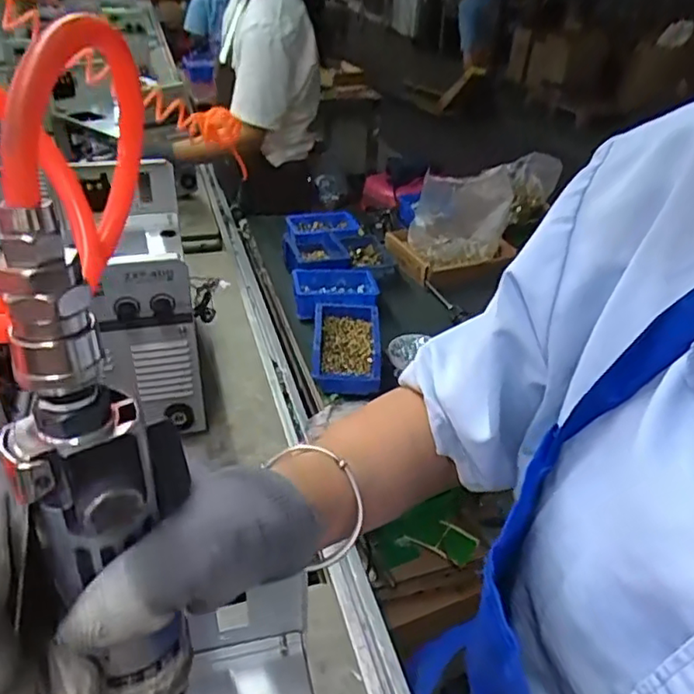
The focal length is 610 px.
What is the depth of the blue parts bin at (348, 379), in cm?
97.0
